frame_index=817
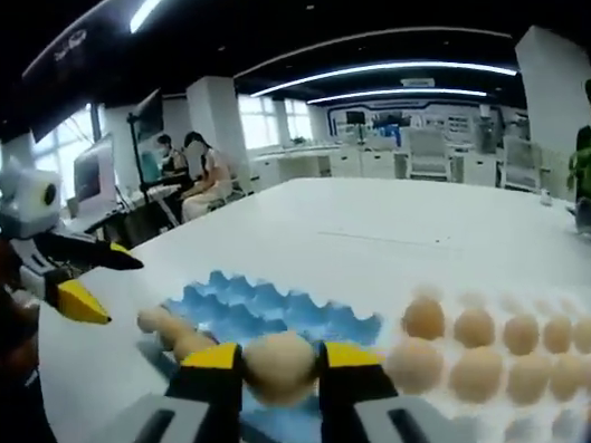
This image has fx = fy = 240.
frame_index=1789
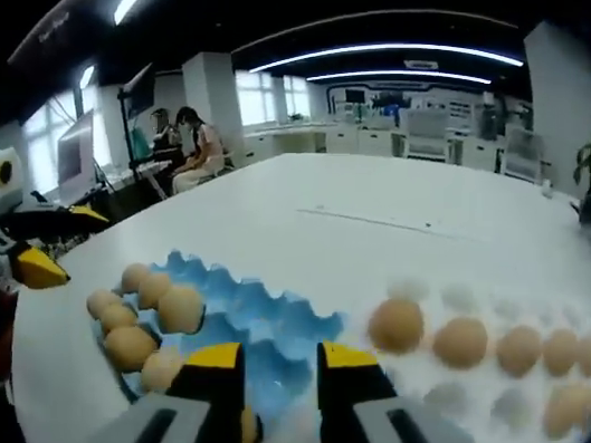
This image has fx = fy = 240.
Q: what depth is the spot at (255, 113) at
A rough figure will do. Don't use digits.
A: five hundred twenty-five centimetres
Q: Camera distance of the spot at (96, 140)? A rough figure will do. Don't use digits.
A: two hundred seventy-seven centimetres
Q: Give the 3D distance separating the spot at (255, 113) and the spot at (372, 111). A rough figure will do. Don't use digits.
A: two hundred eighty-four centimetres
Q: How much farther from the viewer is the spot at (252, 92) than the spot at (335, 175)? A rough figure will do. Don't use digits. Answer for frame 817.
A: two hundred forty-four centimetres
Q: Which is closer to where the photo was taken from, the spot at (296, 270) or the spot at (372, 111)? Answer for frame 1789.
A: the spot at (296, 270)
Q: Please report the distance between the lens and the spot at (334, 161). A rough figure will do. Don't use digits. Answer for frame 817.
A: two hundred sixty-eight centimetres
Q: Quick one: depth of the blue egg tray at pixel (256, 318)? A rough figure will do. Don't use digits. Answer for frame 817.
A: twenty-one centimetres
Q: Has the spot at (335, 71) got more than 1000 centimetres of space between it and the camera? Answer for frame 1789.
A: no
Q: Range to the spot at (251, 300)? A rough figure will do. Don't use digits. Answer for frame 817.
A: twenty-five centimetres
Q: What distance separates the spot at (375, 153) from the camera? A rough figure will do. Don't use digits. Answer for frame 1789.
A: two hundred thirty-three centimetres
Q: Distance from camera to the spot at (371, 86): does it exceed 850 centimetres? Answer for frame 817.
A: no
